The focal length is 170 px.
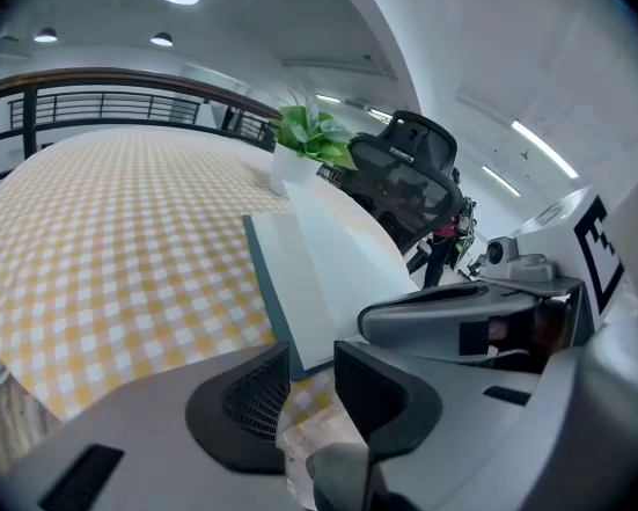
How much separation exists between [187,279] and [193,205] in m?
0.126

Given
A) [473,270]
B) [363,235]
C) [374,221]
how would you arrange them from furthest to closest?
[473,270] → [374,221] → [363,235]

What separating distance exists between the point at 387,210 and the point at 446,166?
0.288 meters

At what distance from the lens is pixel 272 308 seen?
5.65 inches

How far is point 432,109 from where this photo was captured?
200.8 cm

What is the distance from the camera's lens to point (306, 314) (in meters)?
0.157

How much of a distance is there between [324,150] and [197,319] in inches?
13.04

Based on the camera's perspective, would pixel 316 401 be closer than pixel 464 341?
No

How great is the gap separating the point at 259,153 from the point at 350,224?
50.1 centimetres

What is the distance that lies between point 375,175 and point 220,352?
0.750m

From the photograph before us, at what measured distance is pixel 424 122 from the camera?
1.523 feet

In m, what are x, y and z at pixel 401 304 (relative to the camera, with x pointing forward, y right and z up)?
(0.104, 0.053, -0.031)

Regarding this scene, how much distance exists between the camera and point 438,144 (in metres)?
0.487

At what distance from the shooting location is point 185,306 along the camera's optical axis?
0.105 m

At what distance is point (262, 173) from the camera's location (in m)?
0.425

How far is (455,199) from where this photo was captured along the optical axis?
0.491m

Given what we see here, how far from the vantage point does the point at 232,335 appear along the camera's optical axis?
109 millimetres

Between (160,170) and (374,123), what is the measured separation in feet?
18.387

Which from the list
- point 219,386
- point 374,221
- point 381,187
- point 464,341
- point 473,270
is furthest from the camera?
point 473,270

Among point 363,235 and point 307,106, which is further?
point 363,235

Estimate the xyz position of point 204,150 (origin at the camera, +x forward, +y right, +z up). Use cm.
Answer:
(38.8, -31.6, 29.4)

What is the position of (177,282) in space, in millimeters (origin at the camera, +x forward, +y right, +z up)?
(115, -112, -21)

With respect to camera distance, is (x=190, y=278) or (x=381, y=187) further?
(x=381, y=187)
